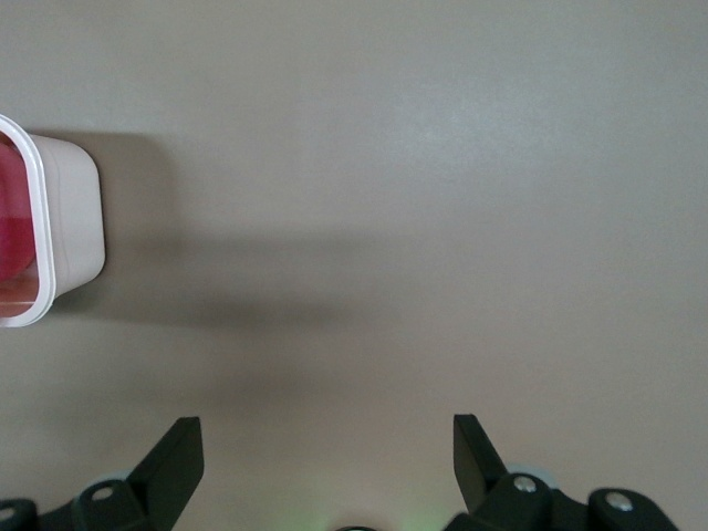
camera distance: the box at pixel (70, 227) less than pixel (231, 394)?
Yes.

